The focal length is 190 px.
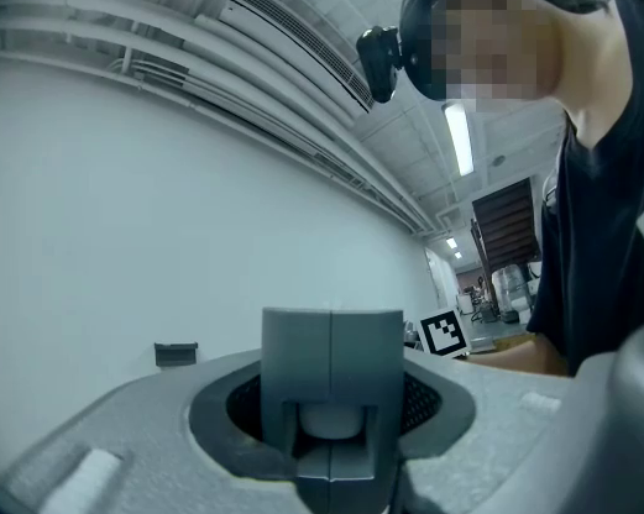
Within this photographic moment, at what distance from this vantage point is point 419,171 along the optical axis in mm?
2224

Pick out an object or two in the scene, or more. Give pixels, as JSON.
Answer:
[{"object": "grey handle block", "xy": [330, 403]}]

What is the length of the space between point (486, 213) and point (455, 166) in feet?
5.19

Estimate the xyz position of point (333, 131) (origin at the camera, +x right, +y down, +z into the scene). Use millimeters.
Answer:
(79, -982, 1291)

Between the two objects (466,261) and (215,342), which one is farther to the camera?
(466,261)

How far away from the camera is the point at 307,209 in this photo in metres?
1.50

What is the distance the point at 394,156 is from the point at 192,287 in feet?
7.72

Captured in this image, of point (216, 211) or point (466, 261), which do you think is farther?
point (466, 261)

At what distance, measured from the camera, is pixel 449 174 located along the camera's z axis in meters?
1.98

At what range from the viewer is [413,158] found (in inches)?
79.64

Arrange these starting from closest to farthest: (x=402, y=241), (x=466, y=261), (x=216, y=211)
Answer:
(x=216, y=211) < (x=402, y=241) < (x=466, y=261)

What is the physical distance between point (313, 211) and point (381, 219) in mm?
1393

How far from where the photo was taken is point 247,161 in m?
1.21

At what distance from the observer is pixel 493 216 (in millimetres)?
2751

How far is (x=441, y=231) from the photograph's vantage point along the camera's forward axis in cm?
354.1

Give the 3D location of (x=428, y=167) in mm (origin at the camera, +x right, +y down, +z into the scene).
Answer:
(1426, -1211, 2147)

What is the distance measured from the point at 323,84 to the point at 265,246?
1.22 m

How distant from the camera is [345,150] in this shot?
1.64 m
